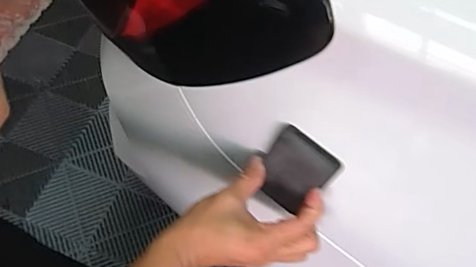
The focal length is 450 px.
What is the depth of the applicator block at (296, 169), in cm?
41.3
